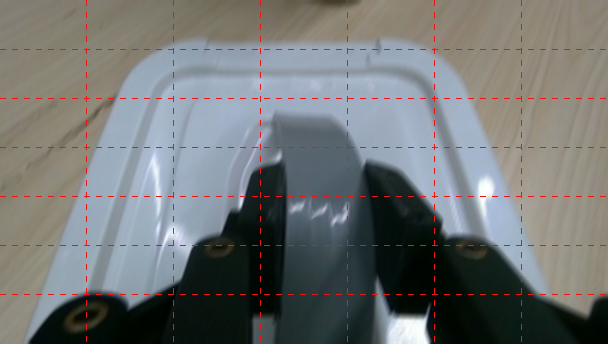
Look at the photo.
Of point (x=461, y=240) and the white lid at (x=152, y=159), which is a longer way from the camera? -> white lid at (x=152, y=159)
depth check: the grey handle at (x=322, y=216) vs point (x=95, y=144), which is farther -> point (x=95, y=144)
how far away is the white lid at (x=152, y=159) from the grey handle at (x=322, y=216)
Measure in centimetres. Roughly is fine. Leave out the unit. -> 11
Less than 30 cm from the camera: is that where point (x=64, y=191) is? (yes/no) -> Yes.
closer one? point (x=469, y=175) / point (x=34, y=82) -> point (x=469, y=175)
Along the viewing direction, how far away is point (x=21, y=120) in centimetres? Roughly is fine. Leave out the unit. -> 17
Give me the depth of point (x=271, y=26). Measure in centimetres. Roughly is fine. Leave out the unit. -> 21
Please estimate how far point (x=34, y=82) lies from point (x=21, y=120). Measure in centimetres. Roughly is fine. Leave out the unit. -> 3
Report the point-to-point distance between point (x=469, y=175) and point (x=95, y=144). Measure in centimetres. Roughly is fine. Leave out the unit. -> 17
